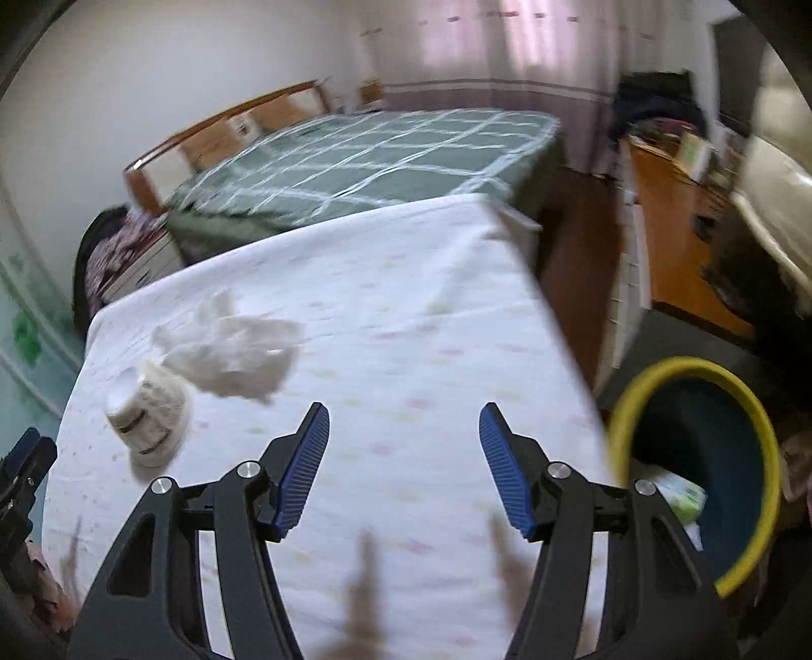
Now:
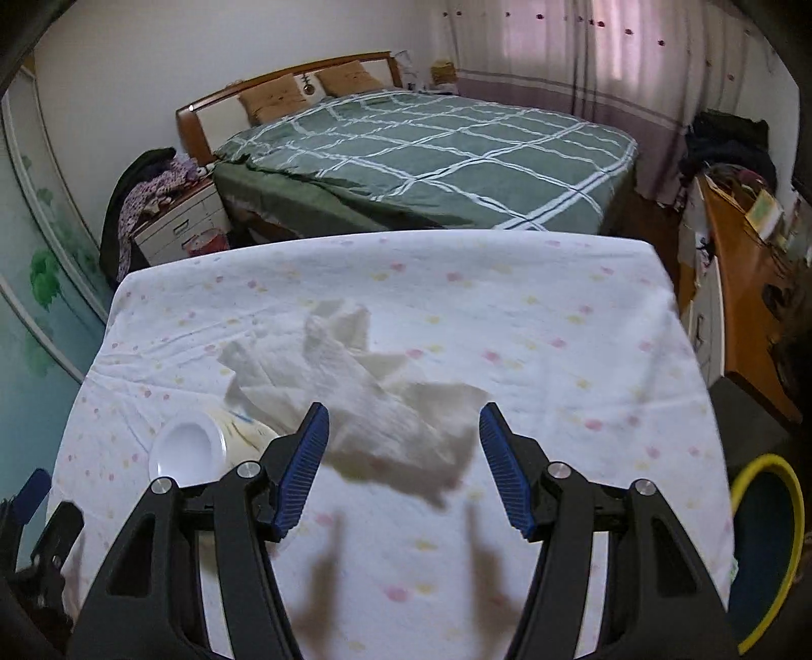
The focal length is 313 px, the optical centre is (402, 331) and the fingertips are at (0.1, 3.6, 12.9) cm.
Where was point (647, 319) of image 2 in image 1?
[454, 250]
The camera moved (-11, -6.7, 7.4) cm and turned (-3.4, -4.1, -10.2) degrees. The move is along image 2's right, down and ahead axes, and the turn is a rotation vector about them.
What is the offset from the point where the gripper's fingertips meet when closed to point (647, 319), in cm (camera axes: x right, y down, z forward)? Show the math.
Match in image 1: (454, 250)
Lens distortion: too large to triangulate
Depth by eye ≈ 18.6 cm
Right of the camera ≈ 18.8 cm
Down from the camera ≈ -1.0 cm
Offset = (right, down, depth) − fingertips = (18.8, -1.0, 18.6) − (0.1, 3.6, 12.9) = (18.7, -4.6, 5.7) cm
Between the fingers? no
